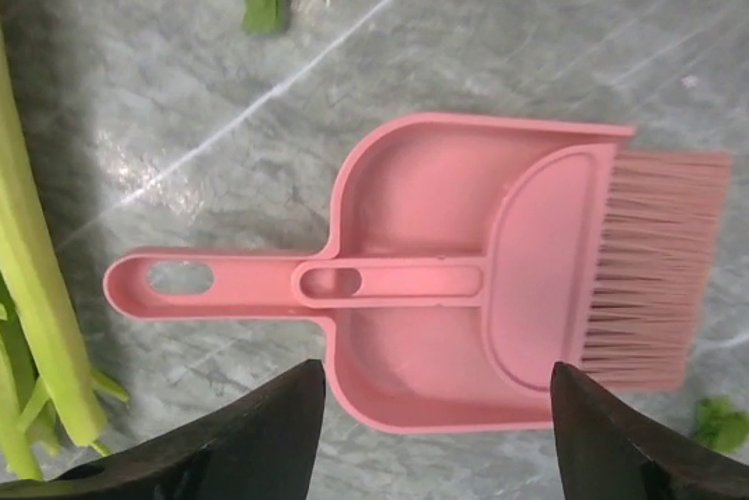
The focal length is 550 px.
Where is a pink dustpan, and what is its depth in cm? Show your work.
Location: (446, 290)
Opposite edges: (354, 413), (374, 133)
Span in pixels = sqrt((374 - 354)^2 + (413 - 133)^2) = 281 px
Real span ≈ 11.7 cm
Distance = focal length * real span / span in pixels = 550 * 11.7 / 281 = 22.9 cm
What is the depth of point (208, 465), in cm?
8.2
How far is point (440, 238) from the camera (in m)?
0.246
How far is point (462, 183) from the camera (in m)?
0.238
